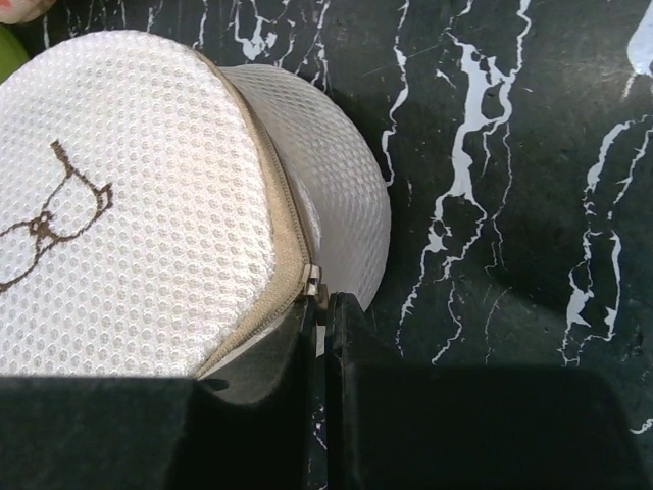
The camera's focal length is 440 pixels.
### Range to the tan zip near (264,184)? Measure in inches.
5.4 in.

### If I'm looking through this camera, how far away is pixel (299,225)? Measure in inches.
5.5 in.

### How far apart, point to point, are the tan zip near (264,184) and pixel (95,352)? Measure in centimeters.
7.4 cm.

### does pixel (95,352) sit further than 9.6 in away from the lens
No.

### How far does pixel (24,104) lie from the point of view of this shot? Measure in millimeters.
170 mm.

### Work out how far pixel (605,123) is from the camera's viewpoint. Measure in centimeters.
15.5 cm.

